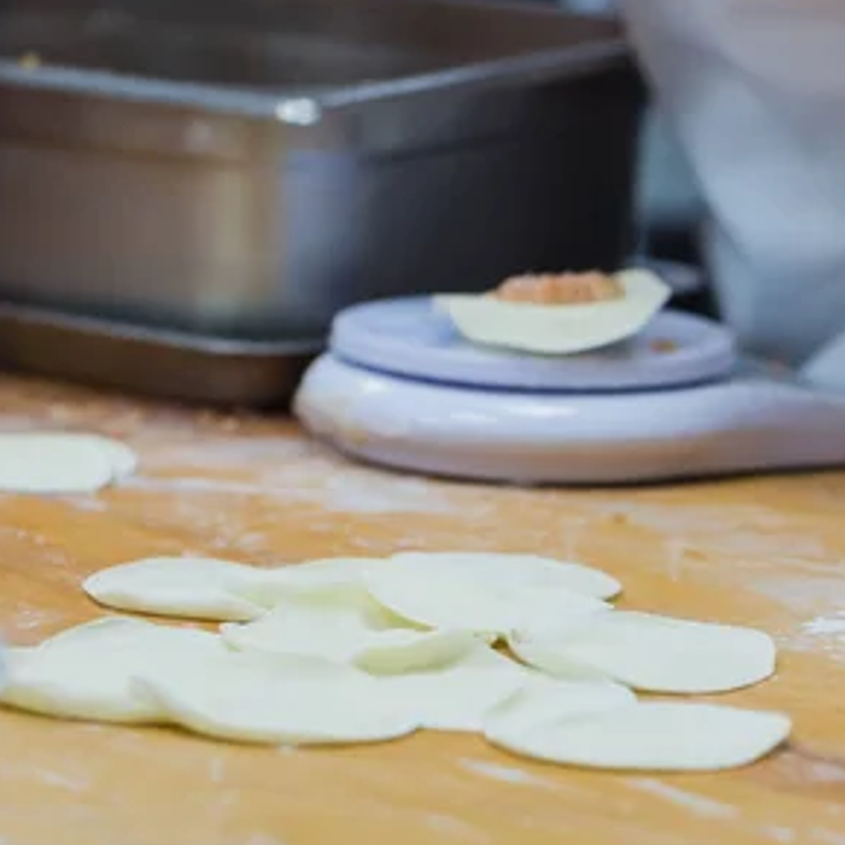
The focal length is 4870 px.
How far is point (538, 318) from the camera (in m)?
1.82
